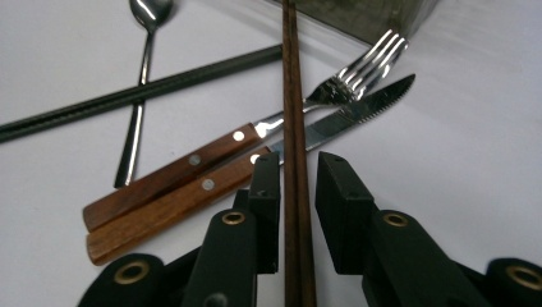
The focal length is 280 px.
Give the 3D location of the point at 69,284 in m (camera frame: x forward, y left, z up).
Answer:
(0.129, 0.094, -0.061)

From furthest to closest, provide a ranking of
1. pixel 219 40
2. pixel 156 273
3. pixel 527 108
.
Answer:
pixel 219 40 > pixel 527 108 > pixel 156 273

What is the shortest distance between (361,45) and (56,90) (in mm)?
215

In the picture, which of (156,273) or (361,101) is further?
(361,101)

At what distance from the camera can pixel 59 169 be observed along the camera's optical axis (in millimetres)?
161

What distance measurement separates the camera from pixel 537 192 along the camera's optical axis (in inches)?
5.29

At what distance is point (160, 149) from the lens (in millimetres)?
161

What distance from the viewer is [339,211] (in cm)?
7.5

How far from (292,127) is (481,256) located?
0.354ft

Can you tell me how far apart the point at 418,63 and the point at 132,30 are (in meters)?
0.21

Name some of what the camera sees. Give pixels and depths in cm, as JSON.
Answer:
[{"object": "wood-handled knife", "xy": [191, 195], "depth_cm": 13.7}, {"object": "brown chopsticks", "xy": [295, 128], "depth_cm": 15.6}]

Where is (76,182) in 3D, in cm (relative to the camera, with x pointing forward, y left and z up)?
(15.6, 11.0, -1.6)

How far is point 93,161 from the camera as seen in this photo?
0.16m

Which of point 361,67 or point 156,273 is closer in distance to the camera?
point 156,273

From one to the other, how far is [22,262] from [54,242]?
1.6cm

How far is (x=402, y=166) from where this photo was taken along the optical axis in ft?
0.49

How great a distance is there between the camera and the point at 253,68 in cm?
18.9

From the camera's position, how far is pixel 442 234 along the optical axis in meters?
0.13
